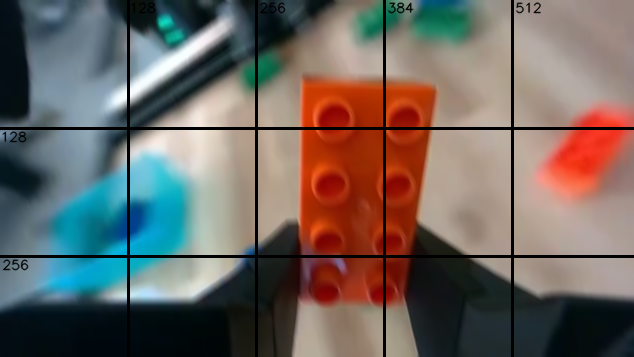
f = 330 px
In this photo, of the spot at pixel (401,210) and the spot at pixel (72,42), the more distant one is the spot at pixel (72,42).
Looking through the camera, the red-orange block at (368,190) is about three inches away.
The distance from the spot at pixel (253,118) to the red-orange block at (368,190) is sixteen inches.
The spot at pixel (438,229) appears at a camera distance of eleven inches.
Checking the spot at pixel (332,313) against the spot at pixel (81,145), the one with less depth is the spot at pixel (332,313).
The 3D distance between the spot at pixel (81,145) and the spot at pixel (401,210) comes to one hundred twenty-three inches.
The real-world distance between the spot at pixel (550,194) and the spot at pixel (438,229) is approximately three inches.
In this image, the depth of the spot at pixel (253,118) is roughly eighteen inches.
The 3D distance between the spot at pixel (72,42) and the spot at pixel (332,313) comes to one hundred ninety-nine inches.
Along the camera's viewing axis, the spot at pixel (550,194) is ten inches out.
